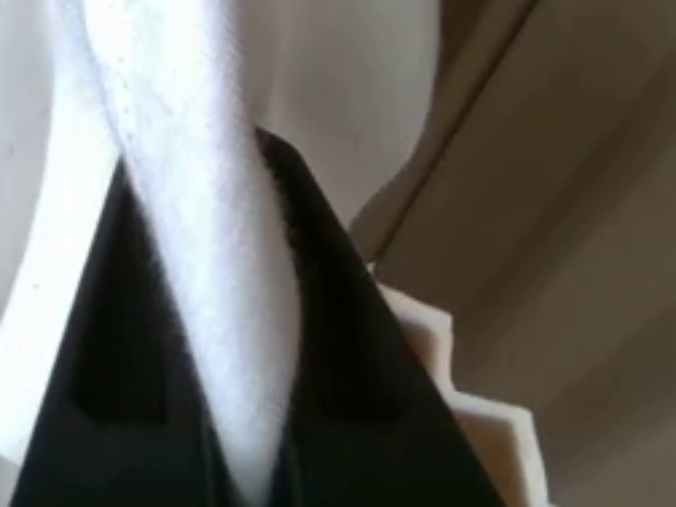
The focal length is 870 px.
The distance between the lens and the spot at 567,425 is 1272 mm.
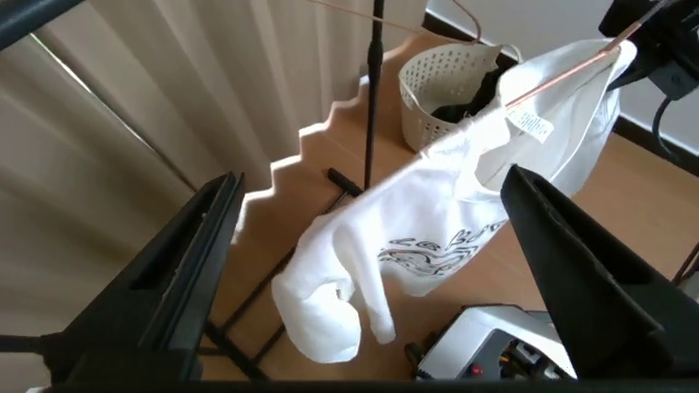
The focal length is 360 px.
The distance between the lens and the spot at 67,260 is 836 mm.
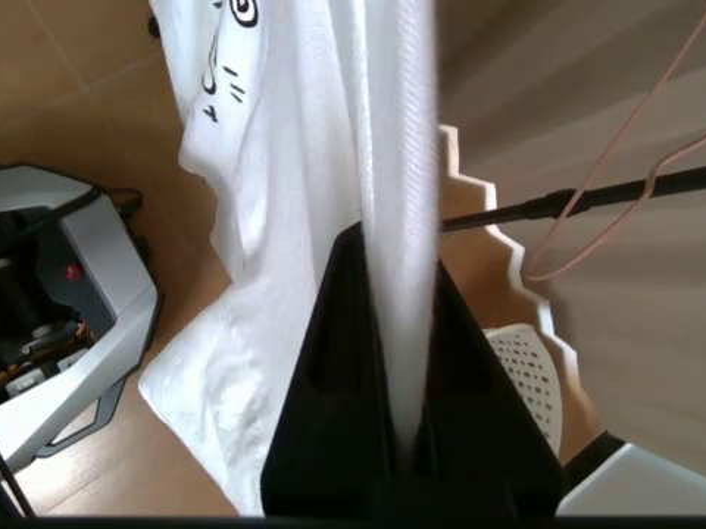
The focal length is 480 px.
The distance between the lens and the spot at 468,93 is 1194 mm.
